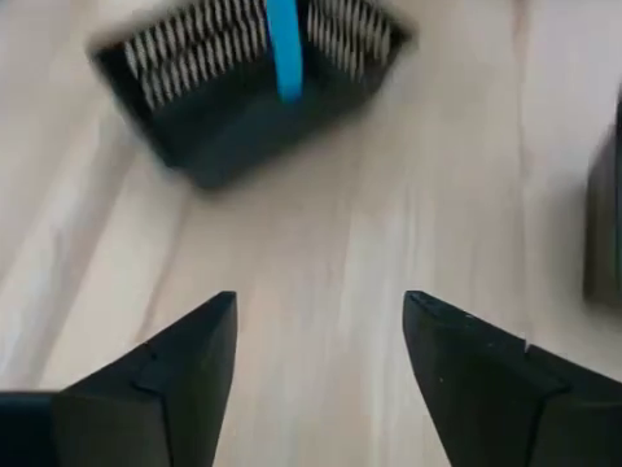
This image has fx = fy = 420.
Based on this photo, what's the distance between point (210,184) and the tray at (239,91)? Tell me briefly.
Close to 3.4 inches.
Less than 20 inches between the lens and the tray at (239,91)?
Yes.
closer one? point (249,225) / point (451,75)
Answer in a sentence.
Point (249,225) is closer.
